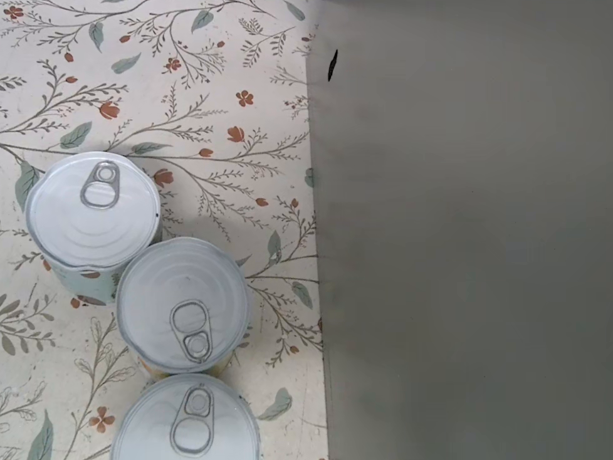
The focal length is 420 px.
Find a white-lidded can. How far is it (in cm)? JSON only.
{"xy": [91, 200], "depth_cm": 25.1}
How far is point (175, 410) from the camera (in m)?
0.22
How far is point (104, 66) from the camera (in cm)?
36.6
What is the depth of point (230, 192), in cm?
34.2
